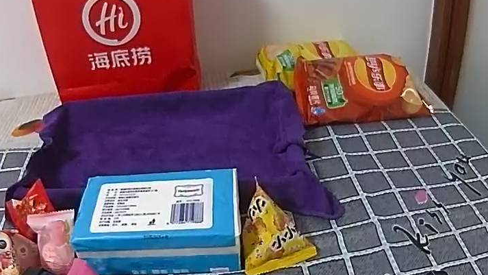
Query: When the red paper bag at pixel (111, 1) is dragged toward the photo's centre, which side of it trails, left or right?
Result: left
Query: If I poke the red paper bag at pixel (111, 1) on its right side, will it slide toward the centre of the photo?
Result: no
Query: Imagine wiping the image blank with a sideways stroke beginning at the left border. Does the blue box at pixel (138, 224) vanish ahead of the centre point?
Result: yes
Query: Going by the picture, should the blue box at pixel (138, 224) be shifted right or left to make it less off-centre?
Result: right
